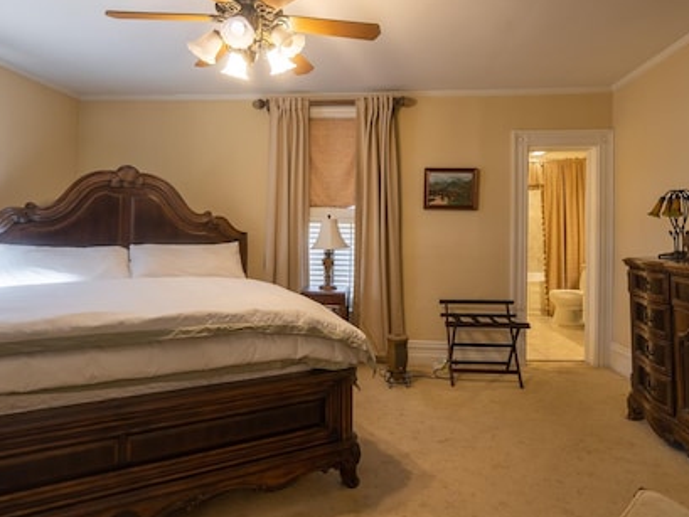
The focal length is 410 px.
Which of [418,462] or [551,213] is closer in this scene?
[418,462]

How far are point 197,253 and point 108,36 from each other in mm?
1683

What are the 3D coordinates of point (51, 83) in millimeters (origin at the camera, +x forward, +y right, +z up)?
(3717, -2650, 1595)

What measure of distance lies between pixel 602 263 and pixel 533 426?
1819mm

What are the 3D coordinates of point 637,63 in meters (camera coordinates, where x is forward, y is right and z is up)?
(3.11, 2.28, 1.52)

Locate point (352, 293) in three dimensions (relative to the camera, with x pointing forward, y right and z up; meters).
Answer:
(3.89, 0.08, -0.32)

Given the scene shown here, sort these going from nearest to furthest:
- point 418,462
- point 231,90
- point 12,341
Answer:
point 12,341 → point 418,462 → point 231,90

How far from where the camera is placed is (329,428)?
195cm

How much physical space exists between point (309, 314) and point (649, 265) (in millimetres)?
1996

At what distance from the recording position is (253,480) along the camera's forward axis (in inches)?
69.9

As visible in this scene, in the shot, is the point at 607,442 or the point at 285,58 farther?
the point at 607,442

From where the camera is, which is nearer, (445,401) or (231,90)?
(445,401)

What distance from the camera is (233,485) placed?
68.2 inches

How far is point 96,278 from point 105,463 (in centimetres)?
185

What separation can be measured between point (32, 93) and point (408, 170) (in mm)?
3376

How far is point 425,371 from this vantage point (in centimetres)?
366

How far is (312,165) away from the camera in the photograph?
3.95m

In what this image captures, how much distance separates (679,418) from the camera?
2192 mm

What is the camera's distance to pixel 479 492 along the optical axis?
1.95 meters

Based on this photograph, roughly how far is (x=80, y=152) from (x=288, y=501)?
3884mm

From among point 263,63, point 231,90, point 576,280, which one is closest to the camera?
point 263,63

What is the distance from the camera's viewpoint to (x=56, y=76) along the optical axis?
357 cm

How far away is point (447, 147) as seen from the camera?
3797mm
